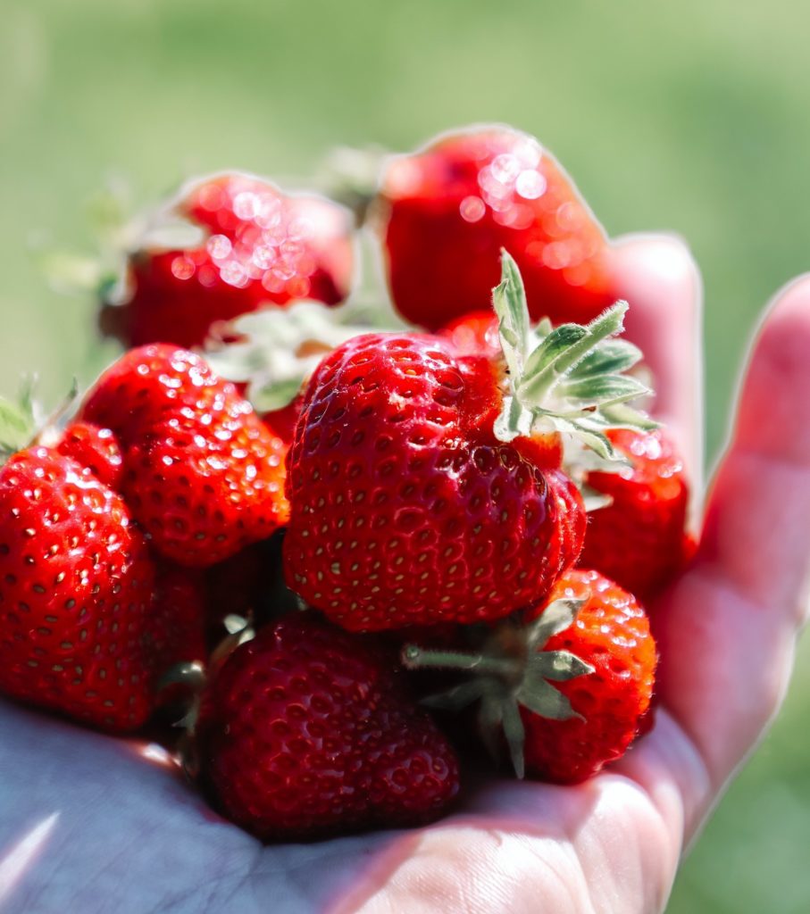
depth from camera for the blurry strawberry in background at (227, 261)
A) 4.9 inches
B) 9.9 inches
=> B)
Where along the depth axis is the green strawberry calyx at (564, 373), counting from the camera?
A) 7.6 inches
B) 3.6 inches
=> A)
Say the depth of the large strawberry at (446, 469).
A) 11.7 inches
B) 7.4 inches
=> B)
how far is it the blurry strawberry in background at (227, 261) to the large strawberry at (446, 469)
A) 3.0 inches
B) 0.7 inches
C) 1.5 inches
=> A)
Along the viewing direction, how far away is the spot at pixel (162, 674)?
A) 4.2 inches
B) 2.2 inches
C) 8.0 inches
D) 1.2 inches
=> C)
Check which of the spot at pixel (795, 300) and the spot at pixel (541, 750) is farther from the camera.
A) the spot at pixel (541, 750)
B) the spot at pixel (795, 300)
=> B)
